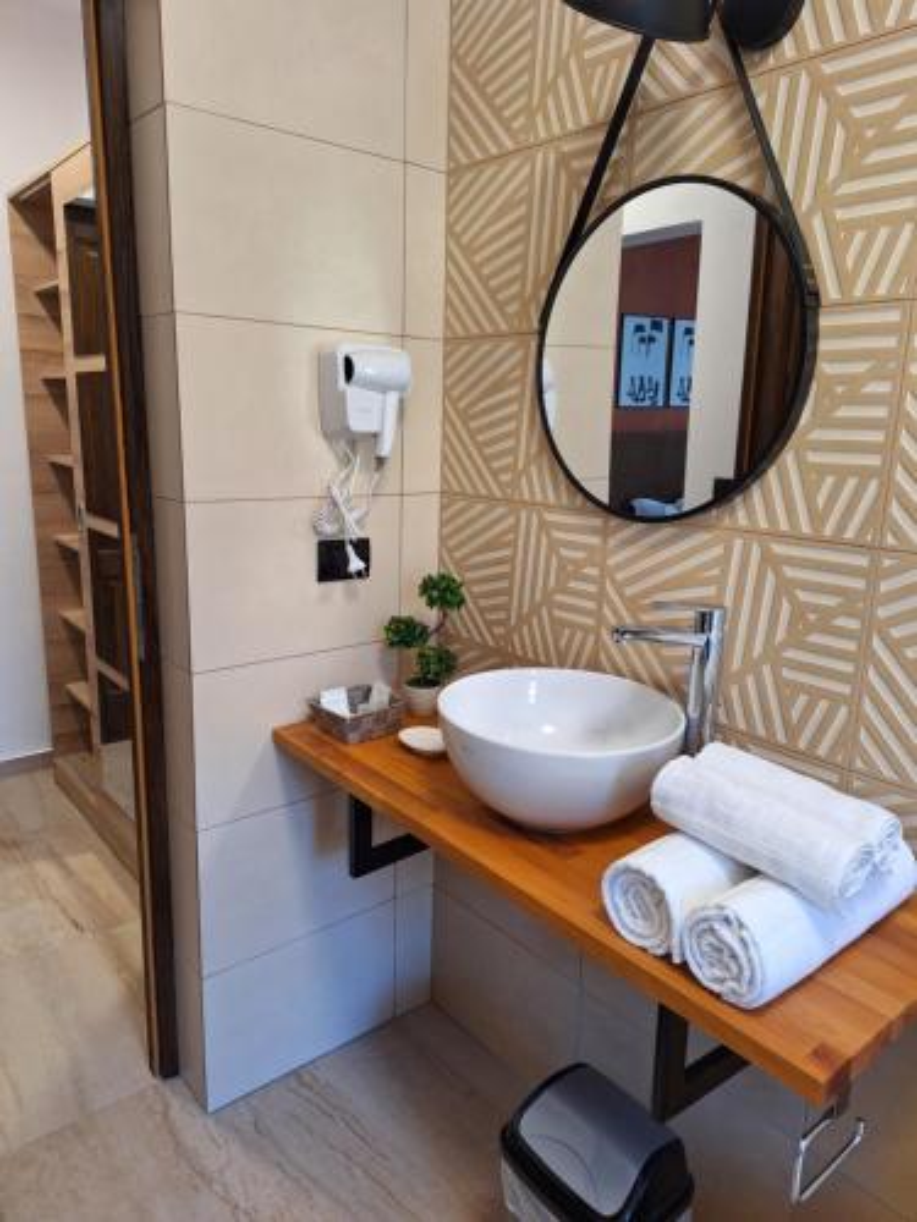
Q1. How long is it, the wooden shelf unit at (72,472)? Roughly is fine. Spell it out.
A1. six feet

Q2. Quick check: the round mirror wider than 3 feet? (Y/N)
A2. N

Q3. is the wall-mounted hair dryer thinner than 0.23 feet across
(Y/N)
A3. N

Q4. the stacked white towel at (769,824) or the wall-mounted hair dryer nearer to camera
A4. the stacked white towel

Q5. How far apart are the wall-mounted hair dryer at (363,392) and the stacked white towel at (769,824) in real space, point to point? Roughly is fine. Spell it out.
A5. three feet

